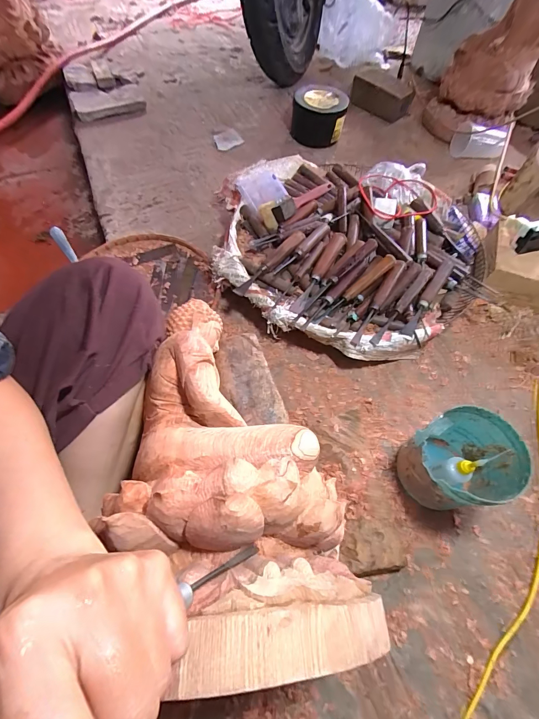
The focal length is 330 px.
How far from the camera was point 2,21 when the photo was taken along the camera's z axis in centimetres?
99.2

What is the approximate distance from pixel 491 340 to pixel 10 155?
1.38m

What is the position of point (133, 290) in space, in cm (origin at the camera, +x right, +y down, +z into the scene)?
(-14.6, -7.4, 35.0)

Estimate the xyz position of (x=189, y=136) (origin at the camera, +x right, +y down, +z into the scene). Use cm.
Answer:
(-23.3, -64.7, 94.6)

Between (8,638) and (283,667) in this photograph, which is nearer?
(8,638)

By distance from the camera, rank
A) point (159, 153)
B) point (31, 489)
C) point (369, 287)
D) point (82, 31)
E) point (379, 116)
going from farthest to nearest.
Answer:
point (82, 31), point (379, 116), point (159, 153), point (369, 287), point (31, 489)

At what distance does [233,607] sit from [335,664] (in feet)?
0.21

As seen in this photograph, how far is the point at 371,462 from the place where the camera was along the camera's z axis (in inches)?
17.62

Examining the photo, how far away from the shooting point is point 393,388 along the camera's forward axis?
0.54 meters

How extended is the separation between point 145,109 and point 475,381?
4.038 feet

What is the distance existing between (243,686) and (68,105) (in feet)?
4.71

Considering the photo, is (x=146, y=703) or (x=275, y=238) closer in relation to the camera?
(x=146, y=703)

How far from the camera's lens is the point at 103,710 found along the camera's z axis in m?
0.11

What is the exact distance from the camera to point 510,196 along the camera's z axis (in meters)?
0.76

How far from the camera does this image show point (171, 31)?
1416 mm

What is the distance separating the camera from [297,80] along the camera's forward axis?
3.445 feet

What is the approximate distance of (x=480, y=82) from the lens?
2.978ft

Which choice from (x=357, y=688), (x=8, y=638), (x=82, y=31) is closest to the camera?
(x=8, y=638)

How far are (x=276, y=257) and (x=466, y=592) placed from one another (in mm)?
560

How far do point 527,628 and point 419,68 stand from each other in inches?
65.01

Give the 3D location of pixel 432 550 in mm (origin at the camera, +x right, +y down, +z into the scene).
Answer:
(214, 251, 427)

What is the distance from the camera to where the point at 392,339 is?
0.51 m

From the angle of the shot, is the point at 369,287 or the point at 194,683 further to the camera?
the point at 369,287
